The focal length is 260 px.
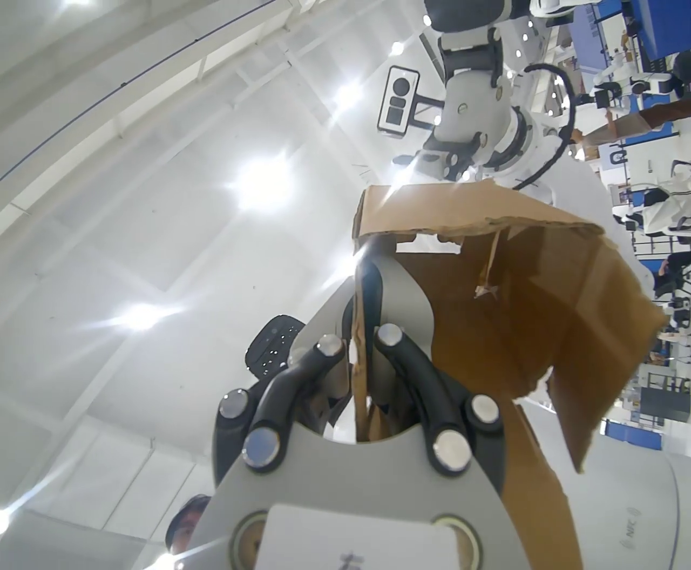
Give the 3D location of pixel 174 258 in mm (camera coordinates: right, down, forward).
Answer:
(-2432, -138, 3423)

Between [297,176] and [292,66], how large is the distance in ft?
5.71

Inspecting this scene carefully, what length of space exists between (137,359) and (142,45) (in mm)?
3999

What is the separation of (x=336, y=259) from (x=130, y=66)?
145.45 inches

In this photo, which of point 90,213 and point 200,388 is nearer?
point 90,213

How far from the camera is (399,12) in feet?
16.12

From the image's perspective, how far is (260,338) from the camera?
0.59 m

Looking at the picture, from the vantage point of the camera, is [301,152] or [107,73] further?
[301,152]

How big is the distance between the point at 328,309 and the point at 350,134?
5074 millimetres

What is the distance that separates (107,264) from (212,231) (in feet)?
4.41

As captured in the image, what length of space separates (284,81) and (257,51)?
1.845 feet

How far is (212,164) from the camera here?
355.0 cm

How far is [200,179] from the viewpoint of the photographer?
3.49 metres

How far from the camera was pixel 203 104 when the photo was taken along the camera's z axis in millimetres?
3438

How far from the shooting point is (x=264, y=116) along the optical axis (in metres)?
3.84

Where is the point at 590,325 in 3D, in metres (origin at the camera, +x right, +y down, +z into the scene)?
(0.103, 0.025, 0.108)

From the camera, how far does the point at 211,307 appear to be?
12.171 feet

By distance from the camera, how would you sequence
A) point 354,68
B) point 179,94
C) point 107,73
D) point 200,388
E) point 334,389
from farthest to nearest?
1. point 354,68
2. point 200,388
3. point 179,94
4. point 107,73
5. point 334,389

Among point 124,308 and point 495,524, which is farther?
point 124,308

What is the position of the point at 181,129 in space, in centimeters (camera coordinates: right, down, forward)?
(-229.9, -187.7, 333.0)

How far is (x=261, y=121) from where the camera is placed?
382.1cm

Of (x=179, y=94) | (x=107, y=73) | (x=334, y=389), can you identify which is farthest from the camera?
(x=179, y=94)

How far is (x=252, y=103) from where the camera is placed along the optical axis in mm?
3754
